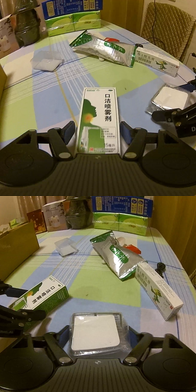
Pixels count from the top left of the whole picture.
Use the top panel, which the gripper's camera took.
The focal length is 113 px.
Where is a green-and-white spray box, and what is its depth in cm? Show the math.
Position in the image: (99, 120)
Edges: (78, 121), (118, 120)
Size in pixels = sqrt((118 - 78)**2 + (121 - 120)**2) = 40 px
Physical size ~ 5.3 cm
Depth = focal length * physical size / size in pixels = 113 * 5.3 / 40 = 15.0 cm
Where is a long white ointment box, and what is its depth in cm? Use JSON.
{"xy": [157, 62], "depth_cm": 25.5}
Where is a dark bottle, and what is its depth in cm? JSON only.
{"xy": [26, 25], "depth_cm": 33.7}
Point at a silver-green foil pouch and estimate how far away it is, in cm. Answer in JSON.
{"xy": [107, 49], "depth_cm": 27.9}
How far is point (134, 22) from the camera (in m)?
0.80
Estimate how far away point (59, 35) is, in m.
0.45
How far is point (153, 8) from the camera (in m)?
0.58
